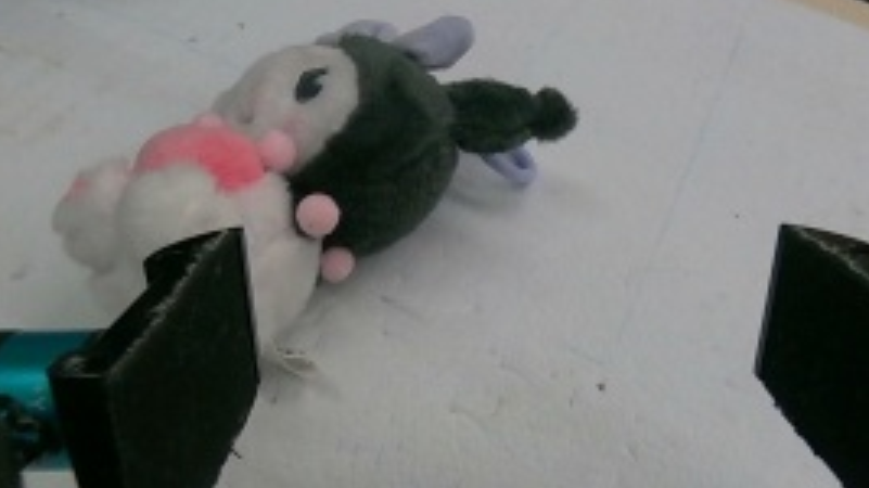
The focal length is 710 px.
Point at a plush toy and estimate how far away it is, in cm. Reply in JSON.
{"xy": [382, 122], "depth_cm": 17.0}
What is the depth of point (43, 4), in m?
0.26
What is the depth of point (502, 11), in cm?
30.0
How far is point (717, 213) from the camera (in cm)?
24.1
